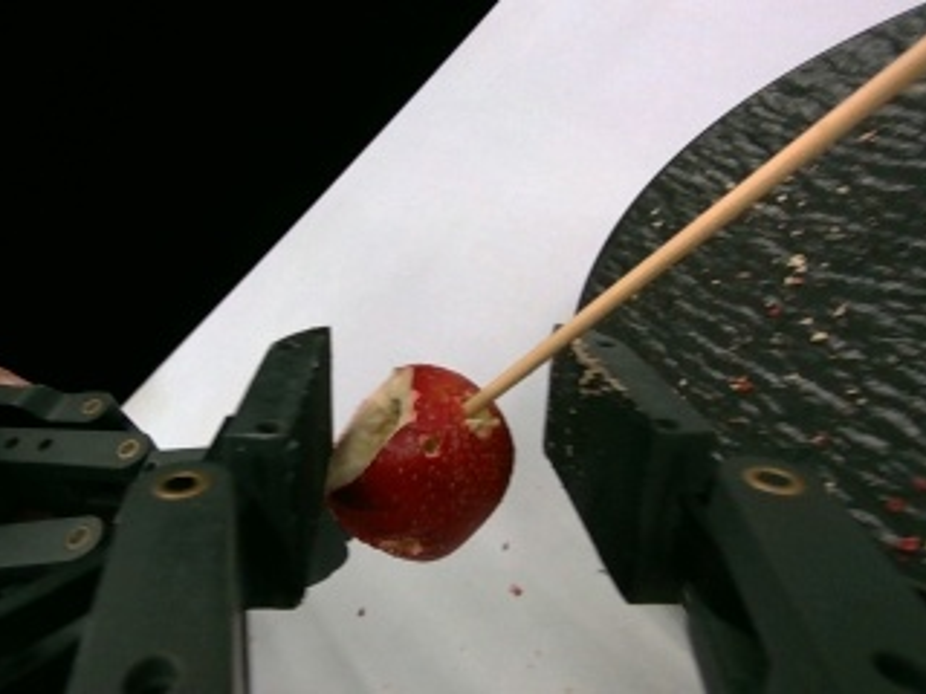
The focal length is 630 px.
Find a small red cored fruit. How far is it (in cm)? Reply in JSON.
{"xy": [423, 458], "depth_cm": 8.7}
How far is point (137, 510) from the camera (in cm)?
6.2
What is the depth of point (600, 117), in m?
0.307
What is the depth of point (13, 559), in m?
0.124
